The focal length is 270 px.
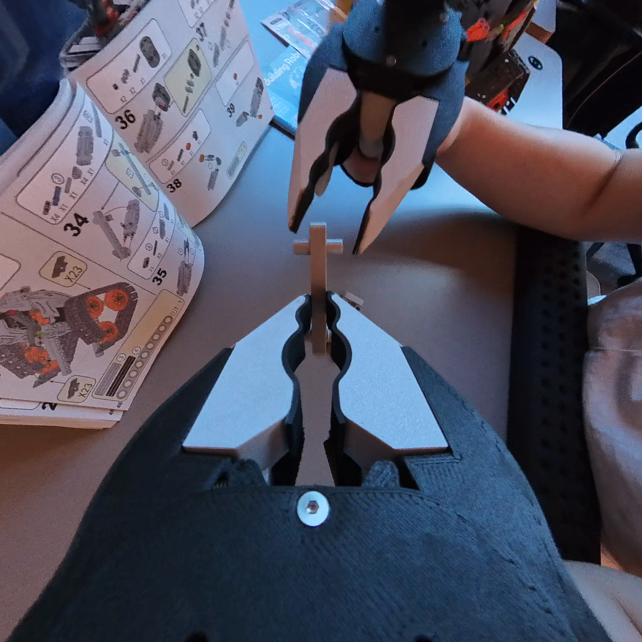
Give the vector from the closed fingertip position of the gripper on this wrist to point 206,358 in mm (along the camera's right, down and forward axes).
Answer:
(-100, 47, 84)

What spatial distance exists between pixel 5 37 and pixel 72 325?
0.450 feet

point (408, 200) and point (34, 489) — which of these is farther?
point (408, 200)

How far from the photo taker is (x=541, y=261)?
34.7cm

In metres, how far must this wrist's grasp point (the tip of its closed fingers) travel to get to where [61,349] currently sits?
0.164

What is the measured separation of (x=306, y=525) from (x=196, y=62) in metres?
0.304

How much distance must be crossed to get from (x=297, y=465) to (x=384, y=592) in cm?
21.1

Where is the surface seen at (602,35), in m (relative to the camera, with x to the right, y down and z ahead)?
(0.762, -0.773, 0.730)

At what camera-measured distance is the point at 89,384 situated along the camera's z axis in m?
0.186

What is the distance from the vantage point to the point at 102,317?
180 millimetres

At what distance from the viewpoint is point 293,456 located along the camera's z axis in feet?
0.764

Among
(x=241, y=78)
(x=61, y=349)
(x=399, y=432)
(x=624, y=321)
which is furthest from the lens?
(x=624, y=321)

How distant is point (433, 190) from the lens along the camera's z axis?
0.359m

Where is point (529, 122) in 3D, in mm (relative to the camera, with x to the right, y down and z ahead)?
(351, -335, 454)

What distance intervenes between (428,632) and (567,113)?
1510 mm

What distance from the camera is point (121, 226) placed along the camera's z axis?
171 millimetres

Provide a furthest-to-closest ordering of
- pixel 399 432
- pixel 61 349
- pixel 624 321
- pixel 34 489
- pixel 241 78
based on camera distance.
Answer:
pixel 624 321, pixel 241 78, pixel 34 489, pixel 61 349, pixel 399 432

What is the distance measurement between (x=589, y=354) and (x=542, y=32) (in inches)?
28.39

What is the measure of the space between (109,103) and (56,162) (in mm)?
62

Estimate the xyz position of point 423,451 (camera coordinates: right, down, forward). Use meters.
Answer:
(0.024, 0.031, 0.064)

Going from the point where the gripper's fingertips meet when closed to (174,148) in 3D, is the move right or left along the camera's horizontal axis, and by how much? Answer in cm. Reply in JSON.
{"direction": "left", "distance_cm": 11.4}

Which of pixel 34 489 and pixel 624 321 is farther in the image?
pixel 624 321

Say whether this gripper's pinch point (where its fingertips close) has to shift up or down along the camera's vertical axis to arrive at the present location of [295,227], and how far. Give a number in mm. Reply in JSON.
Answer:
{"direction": "up", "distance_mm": 45}

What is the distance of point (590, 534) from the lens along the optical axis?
261mm

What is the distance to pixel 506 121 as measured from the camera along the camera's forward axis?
0.282 m

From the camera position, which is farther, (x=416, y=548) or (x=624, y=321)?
(x=624, y=321)

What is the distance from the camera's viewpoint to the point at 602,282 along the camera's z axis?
1.441 meters
